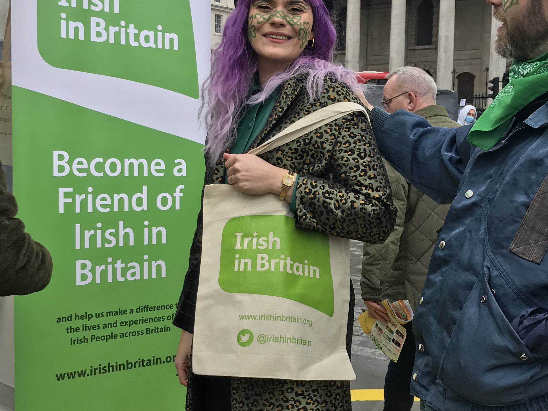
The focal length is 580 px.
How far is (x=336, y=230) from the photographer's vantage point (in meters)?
1.67

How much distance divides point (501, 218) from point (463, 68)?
4632 cm

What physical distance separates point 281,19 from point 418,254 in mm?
1834

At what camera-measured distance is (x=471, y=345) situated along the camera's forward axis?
1.37 meters

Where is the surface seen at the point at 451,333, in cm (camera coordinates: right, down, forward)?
(45, 33, 146)

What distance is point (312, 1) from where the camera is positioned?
189cm

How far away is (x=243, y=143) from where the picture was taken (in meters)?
1.90

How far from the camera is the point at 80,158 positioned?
8.31 feet

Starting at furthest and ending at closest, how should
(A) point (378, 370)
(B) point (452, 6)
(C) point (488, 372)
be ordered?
(B) point (452, 6) > (A) point (378, 370) > (C) point (488, 372)

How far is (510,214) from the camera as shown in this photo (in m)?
1.35

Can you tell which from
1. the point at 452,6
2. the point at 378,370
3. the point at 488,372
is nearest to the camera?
the point at 488,372

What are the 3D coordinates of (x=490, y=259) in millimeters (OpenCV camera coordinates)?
(520, 130, 1375)

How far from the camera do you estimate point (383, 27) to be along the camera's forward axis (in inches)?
1880

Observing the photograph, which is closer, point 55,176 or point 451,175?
point 451,175

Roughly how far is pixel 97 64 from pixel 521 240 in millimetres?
1955

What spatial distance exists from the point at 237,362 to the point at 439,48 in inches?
1616

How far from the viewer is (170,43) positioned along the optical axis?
2744 millimetres

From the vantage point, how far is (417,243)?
10.7ft

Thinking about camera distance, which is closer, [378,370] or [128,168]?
[128,168]

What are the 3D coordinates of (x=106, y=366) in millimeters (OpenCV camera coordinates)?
(-751, 726, 2647)

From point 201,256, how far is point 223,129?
0.43 meters

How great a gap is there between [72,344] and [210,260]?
3.89 feet
